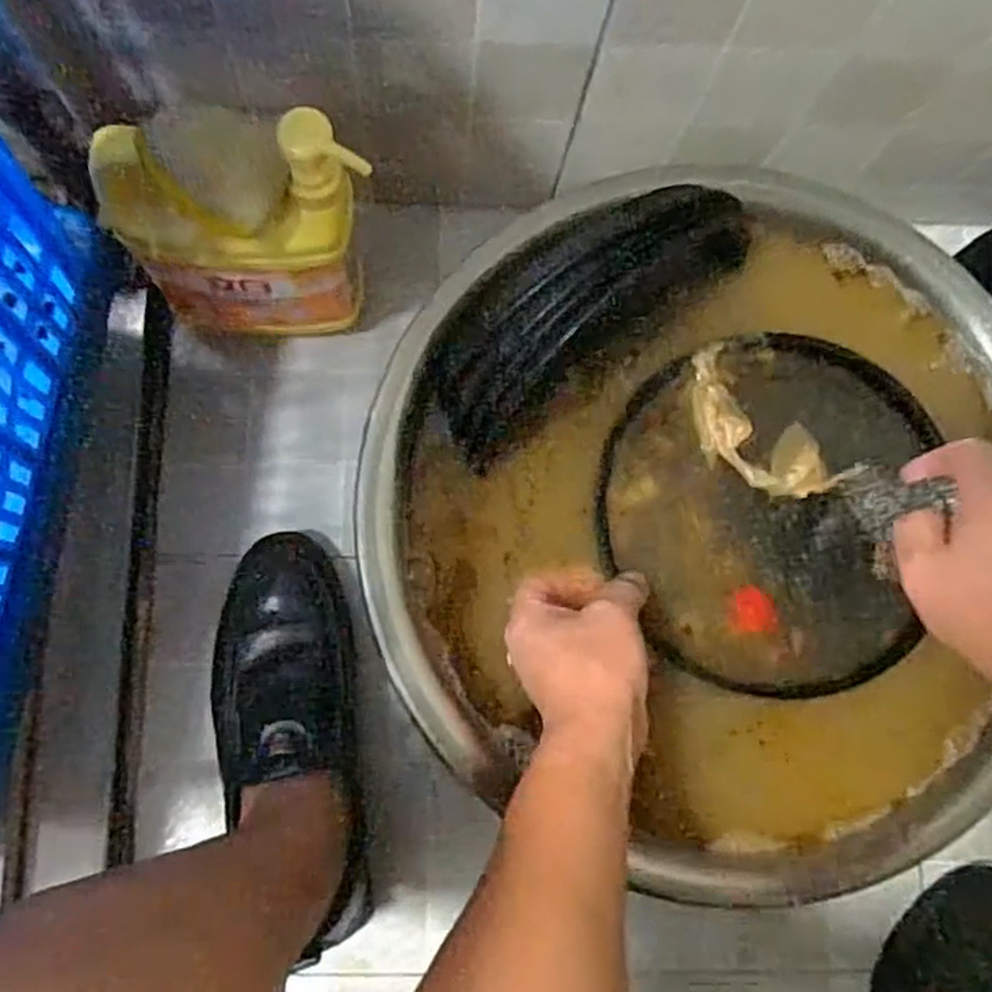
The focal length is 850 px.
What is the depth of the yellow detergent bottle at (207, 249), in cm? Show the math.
Edge pixels: (88, 170), (372, 170)
Real span ~ 18.2 cm
Span in the image = 372 - 88 = 284 px
Distance from the camera = focal length * real span / span in the image = 850 * 18.2 / 284 = 54.5 cm
